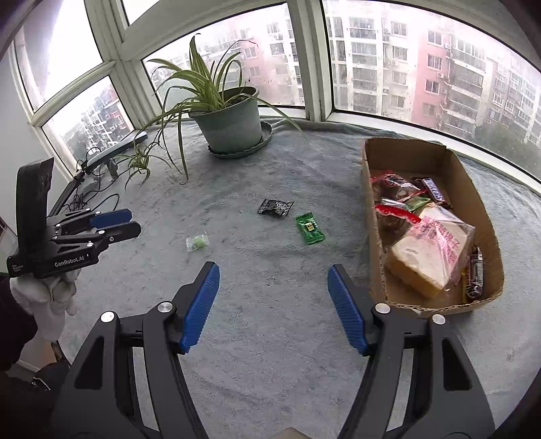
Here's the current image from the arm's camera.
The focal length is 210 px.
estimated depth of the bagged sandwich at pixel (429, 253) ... 0.175 metres
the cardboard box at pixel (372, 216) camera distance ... 0.209 metres
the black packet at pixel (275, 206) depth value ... 0.305 metres
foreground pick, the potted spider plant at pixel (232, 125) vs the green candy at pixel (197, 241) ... The green candy
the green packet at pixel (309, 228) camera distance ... 0.274 metres
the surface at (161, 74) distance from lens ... 0.575 metres
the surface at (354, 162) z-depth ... 0.348 metres
